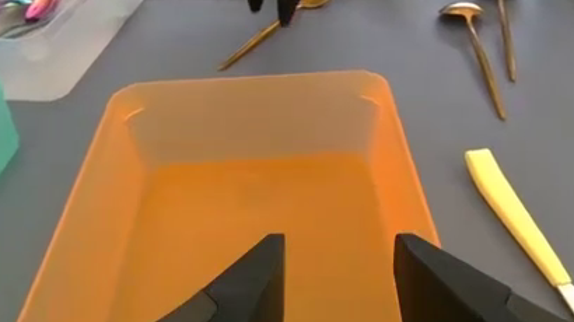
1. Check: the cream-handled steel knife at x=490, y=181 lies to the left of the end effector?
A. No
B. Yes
A.
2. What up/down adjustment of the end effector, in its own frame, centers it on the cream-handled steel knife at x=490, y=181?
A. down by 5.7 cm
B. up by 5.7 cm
A.
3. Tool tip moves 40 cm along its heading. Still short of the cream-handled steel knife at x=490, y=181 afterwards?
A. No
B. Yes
A.
